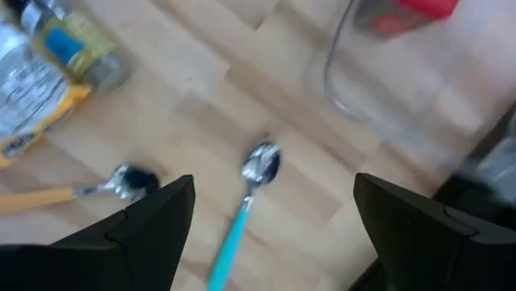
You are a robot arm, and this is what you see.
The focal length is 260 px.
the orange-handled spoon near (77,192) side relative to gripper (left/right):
Left
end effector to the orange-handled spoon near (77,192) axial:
0.148 m
